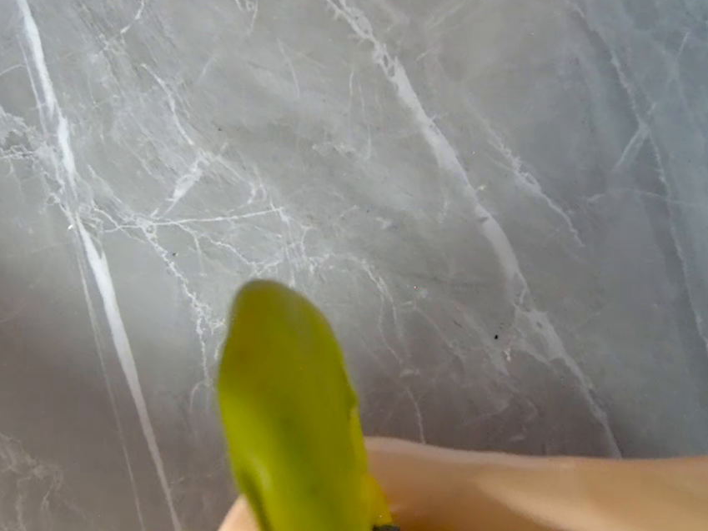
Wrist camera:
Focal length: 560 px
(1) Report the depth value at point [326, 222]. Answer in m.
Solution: 0.189 m
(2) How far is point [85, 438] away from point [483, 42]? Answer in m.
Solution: 0.183 m
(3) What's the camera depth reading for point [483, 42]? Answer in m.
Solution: 0.189 m
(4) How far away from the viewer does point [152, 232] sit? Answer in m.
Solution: 0.194 m
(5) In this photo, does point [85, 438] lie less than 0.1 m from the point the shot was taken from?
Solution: No
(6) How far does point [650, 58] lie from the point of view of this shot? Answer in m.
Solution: 0.184 m
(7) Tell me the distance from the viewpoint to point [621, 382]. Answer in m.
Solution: 0.175 m
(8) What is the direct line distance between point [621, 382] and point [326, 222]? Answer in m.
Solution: 0.104 m
